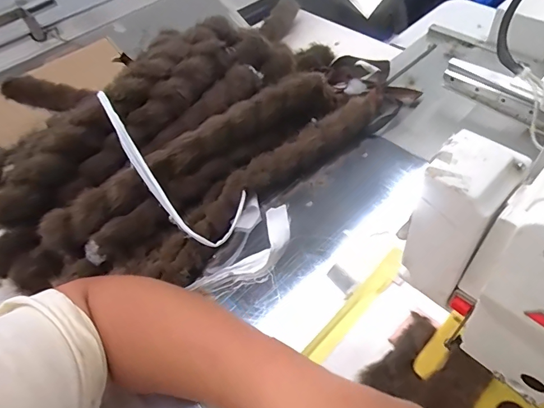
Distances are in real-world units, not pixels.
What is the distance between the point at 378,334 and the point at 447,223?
0.217 metres

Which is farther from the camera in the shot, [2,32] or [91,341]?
[2,32]

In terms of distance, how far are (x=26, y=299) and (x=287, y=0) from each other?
0.707 m

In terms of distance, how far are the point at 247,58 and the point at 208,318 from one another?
413 mm

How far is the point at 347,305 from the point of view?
436mm

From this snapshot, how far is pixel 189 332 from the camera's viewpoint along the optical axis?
32.2cm

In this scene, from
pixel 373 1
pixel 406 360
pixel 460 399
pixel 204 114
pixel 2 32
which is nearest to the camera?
pixel 460 399

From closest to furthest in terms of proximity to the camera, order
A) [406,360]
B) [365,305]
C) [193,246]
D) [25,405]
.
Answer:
[25,405], [406,360], [365,305], [193,246]

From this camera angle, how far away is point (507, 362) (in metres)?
0.286

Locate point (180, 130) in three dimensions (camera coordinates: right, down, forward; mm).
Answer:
(-118, -95, 525)

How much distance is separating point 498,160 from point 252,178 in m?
0.342

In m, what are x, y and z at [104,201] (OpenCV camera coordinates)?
(-0.189, -0.003, 0.463)

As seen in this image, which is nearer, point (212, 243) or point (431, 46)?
point (212, 243)

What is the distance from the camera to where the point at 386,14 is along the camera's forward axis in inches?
48.83

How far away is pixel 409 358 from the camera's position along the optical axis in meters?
0.383

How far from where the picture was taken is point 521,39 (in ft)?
2.087

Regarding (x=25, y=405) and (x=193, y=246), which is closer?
(x=25, y=405)

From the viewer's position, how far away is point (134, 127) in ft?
1.701

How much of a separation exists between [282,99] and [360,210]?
0.598 feet

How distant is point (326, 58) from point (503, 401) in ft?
1.934

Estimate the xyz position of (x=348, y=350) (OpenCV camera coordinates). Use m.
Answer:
(0.079, 0.151, 0.406)

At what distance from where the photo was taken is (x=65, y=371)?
0.991ft

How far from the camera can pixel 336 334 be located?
41.9cm
